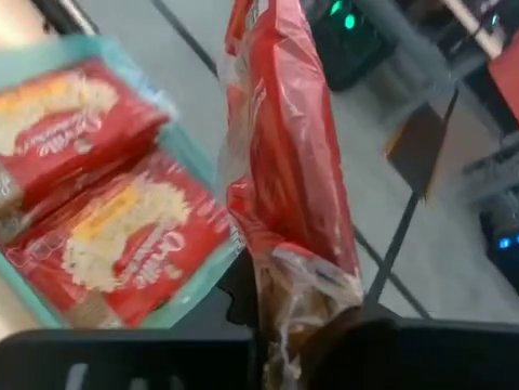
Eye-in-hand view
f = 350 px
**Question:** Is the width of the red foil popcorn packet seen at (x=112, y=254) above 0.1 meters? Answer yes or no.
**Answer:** yes

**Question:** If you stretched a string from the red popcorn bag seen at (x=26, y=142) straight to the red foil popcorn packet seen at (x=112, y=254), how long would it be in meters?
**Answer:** I get 0.107 meters.

